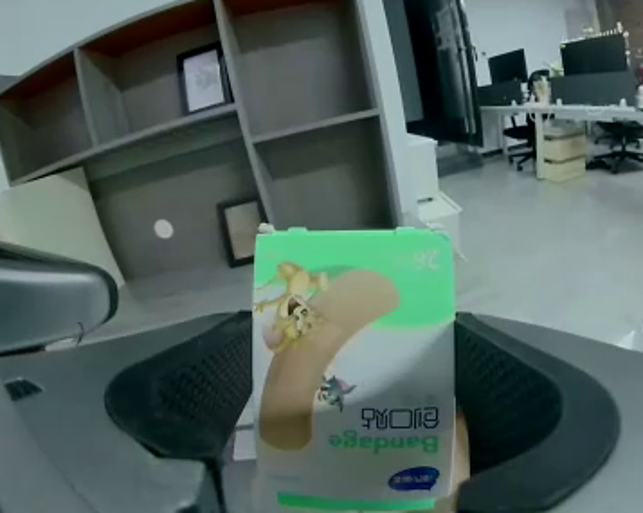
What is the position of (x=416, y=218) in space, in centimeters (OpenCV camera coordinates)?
(23.0, -8.5, 63.2)

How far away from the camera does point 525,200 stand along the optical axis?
1824mm

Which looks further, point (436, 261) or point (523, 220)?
point (523, 220)

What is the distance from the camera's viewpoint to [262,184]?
489 millimetres

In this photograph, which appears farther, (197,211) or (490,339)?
(197,211)

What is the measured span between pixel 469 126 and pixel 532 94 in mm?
775

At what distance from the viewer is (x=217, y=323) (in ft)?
0.314

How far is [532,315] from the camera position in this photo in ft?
3.266

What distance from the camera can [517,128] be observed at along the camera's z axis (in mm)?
2284

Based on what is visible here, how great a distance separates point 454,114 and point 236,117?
298.0cm

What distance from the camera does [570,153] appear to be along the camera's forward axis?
1.767 metres

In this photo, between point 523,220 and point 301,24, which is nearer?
point 301,24

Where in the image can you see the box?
(353, 387)

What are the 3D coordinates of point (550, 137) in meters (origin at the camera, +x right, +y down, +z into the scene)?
(2.046, -0.951, 1.766)

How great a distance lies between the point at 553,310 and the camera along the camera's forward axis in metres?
0.969

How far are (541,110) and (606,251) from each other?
4.672 feet

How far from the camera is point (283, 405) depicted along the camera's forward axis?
0.094 meters

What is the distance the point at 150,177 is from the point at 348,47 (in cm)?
54.1
